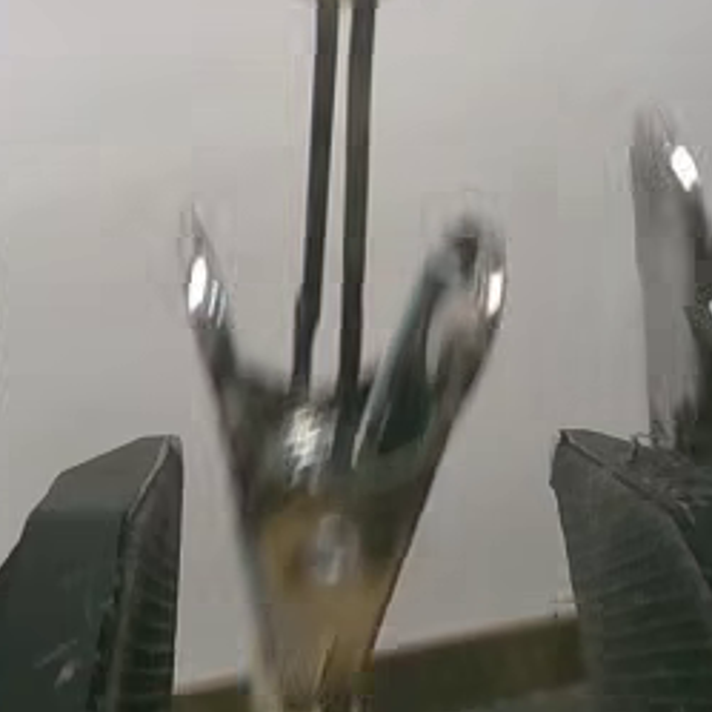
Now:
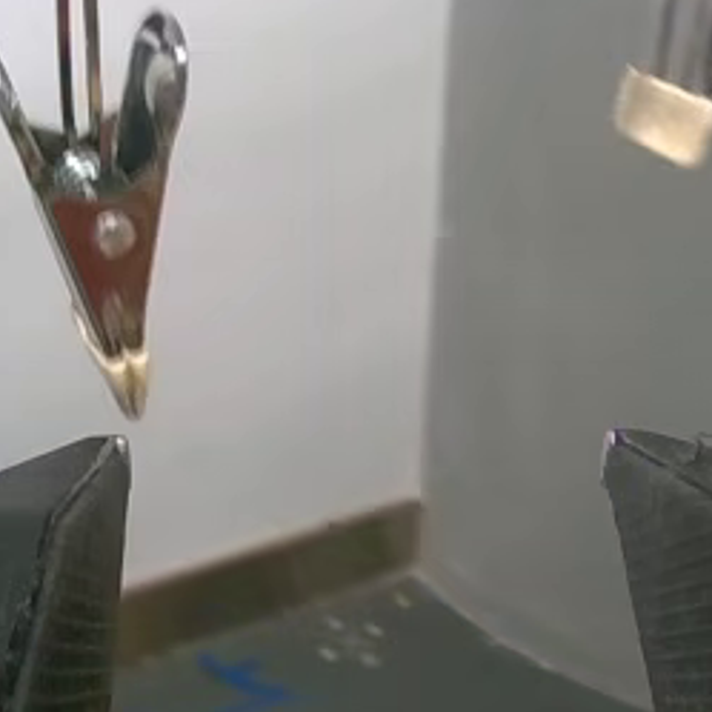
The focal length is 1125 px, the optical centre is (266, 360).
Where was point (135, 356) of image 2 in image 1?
moved
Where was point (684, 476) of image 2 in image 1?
on the gripper
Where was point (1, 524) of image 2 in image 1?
on the gripper
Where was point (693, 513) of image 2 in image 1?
on the gripper
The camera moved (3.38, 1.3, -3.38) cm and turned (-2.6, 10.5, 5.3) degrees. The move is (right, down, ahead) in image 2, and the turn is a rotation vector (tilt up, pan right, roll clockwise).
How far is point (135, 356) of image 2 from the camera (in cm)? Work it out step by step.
Match in image 1: it moved, so can't triangulate
Depth: about 15.8 cm
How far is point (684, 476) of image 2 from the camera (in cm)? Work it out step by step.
Match in image 1: it moves with the camera, so can't triangulate
Depth: about 8.7 cm
